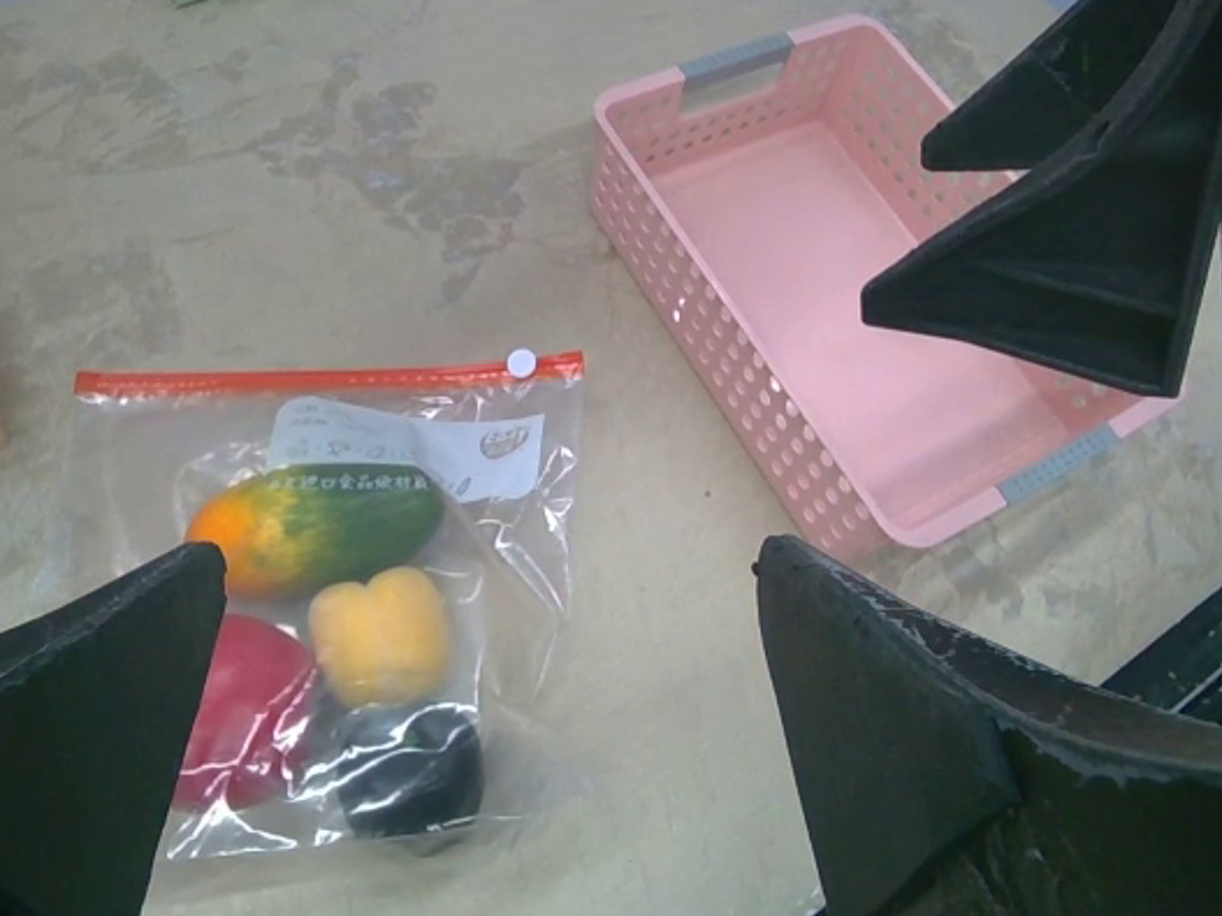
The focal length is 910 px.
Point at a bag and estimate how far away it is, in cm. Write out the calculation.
Location: (383, 458)
Edge pixels: (318, 373), (331, 843)
Apparent span = √((331 − 318)² + (843 − 373)²) = 470 px
Real span ≈ 23.2 cm
Distance = focal length × real span / apparent span = 910 × 23.2 / 470 = 44.9 cm
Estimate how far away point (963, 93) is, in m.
0.664
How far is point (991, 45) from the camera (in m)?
0.693
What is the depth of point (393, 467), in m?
0.418
